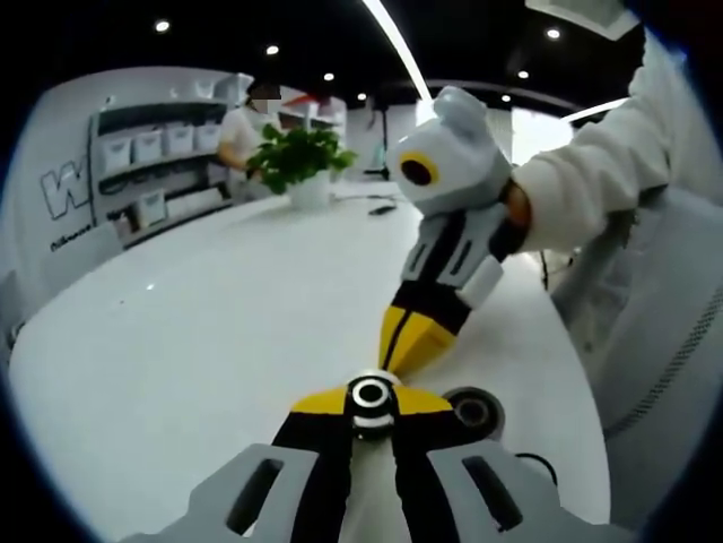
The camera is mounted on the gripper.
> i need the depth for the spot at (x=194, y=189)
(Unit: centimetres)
~199.5 centimetres.
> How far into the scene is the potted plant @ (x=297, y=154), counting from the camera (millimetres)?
~642 millimetres.
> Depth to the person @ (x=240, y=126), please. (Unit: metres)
~1.067 metres.
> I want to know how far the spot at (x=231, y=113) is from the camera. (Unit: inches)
~40.6 inches.
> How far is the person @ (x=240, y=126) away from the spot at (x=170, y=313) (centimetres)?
~135.5 centimetres.
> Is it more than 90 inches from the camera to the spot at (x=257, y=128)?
No.
